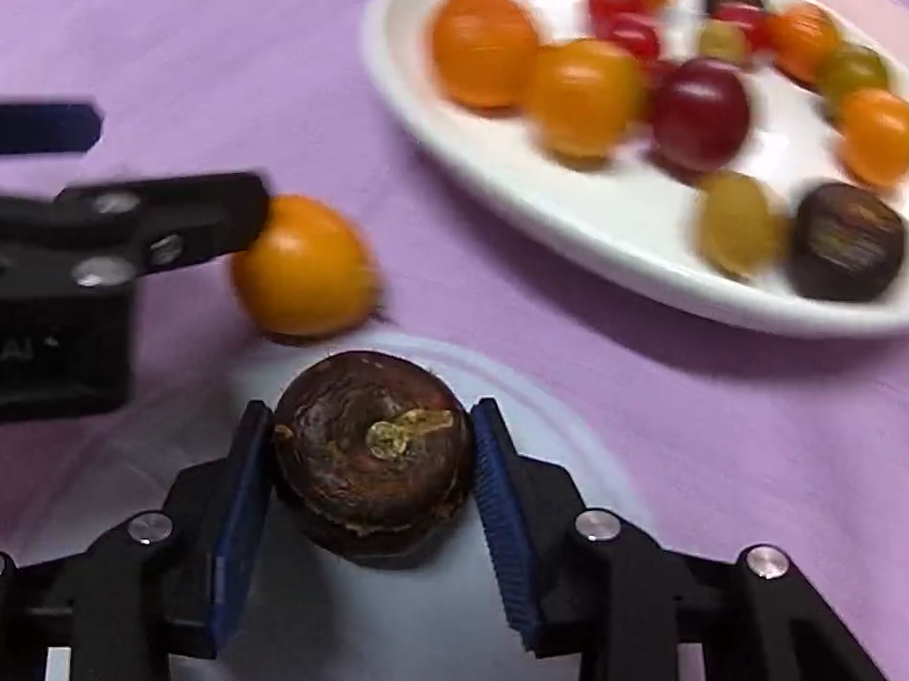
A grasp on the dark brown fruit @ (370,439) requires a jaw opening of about 3.6cm.
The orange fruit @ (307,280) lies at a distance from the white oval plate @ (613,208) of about 9.2cm.
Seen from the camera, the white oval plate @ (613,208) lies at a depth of 16.2cm.
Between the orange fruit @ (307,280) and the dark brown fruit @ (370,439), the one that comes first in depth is the dark brown fruit.
